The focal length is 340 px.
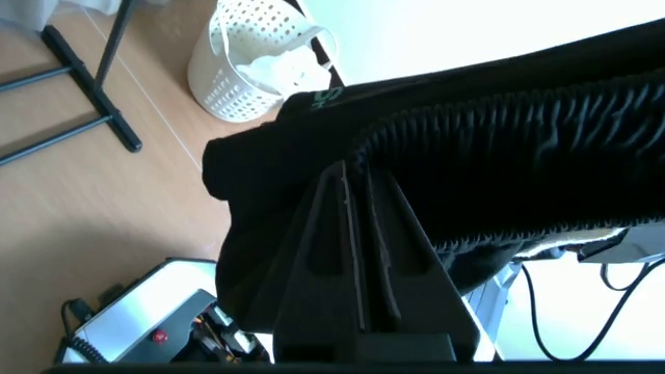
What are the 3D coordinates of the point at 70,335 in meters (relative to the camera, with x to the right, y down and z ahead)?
(-0.508, 0.287, 0.655)

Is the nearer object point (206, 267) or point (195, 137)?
point (206, 267)

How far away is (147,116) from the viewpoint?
111.5 cm

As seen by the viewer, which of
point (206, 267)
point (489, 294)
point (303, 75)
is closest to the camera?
point (489, 294)

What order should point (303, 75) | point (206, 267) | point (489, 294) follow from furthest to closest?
1. point (303, 75)
2. point (206, 267)
3. point (489, 294)

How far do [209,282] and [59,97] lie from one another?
705mm

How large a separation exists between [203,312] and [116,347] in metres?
0.187

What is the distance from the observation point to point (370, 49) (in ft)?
4.699

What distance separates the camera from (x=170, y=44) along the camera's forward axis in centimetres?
123.5

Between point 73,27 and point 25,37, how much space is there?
0.128 m

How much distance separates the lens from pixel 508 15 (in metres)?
1.127

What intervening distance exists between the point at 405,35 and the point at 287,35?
1.528 ft

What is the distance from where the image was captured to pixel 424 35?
4.234 ft

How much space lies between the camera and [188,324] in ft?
2.571

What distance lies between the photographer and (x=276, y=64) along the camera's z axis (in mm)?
1101

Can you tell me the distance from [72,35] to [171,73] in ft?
0.958

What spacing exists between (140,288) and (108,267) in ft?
0.927

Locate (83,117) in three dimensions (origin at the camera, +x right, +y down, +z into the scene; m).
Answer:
(-0.729, -0.208, 0.993)

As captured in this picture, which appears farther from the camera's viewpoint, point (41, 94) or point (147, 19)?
point (147, 19)

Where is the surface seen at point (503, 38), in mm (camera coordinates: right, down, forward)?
(596, -515, 1160)

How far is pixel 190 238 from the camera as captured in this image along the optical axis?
3.586ft

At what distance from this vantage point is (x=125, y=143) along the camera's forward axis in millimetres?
1047

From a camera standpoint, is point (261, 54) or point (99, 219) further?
point (261, 54)
